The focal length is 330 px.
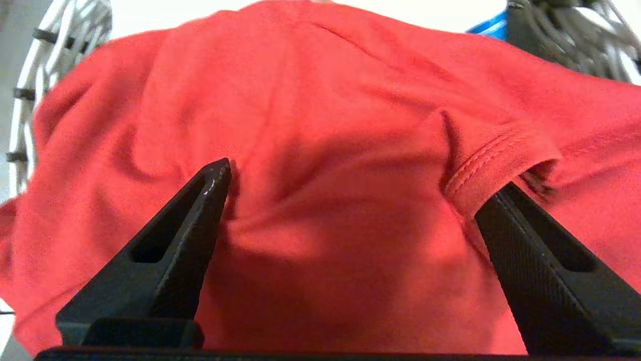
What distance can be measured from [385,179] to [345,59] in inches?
1.90

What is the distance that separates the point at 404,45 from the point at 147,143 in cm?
10.4

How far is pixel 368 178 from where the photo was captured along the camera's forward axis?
112 millimetres

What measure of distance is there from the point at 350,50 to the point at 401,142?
4.1 cm

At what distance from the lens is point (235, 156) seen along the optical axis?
0.119 meters

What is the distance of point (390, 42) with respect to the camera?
0.123m

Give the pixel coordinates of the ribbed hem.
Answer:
(481, 166)

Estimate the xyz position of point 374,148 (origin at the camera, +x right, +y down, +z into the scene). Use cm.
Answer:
(1.8, -1.2, 11.3)

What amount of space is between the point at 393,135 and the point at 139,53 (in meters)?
0.109

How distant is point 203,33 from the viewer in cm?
12.8

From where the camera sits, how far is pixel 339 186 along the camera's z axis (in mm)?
112

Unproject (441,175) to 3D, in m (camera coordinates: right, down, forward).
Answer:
(0.041, -0.003, 0.113)

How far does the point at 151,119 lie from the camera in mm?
125

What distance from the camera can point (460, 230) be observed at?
0.373 feet

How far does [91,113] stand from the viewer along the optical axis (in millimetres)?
126
